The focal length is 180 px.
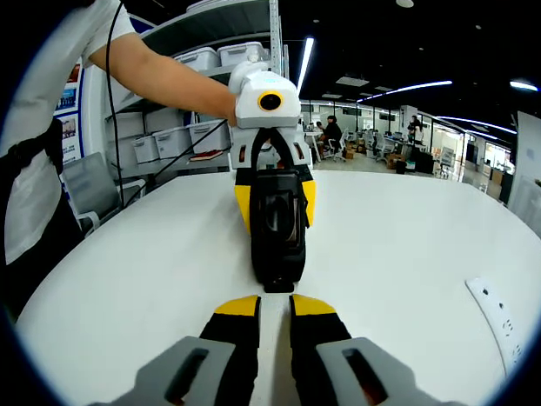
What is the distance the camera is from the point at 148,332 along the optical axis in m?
0.091

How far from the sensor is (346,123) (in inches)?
209.79

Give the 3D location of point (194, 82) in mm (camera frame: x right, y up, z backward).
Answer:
(-125, 198, -234)

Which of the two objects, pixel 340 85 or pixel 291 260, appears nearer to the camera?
pixel 291 260

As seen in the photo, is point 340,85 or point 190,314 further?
point 340,85

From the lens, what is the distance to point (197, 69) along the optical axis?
91.5 cm

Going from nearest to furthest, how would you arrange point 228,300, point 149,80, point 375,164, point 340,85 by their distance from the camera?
point 228,300 → point 149,80 → point 375,164 → point 340,85

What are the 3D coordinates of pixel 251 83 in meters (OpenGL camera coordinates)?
(-0.021, 0.126, -0.164)

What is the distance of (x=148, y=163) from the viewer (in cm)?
132.8

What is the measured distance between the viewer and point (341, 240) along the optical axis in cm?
19.9

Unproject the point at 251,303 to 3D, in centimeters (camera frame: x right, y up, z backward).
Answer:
(-1.1, -5.7, -9.3)

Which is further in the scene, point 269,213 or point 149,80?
point 149,80

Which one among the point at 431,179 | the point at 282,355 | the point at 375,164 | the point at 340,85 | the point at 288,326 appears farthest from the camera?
the point at 340,85

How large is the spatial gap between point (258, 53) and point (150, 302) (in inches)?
53.82

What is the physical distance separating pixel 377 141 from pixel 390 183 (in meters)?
5.388

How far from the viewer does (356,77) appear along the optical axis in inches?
156.43

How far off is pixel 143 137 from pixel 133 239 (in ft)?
5.016

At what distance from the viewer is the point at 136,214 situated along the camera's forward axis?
0.296m

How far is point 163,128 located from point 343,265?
88.32 inches

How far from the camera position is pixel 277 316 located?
116 mm

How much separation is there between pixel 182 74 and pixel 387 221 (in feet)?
1.311

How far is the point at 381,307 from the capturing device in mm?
108

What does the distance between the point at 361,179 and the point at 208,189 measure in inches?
14.66
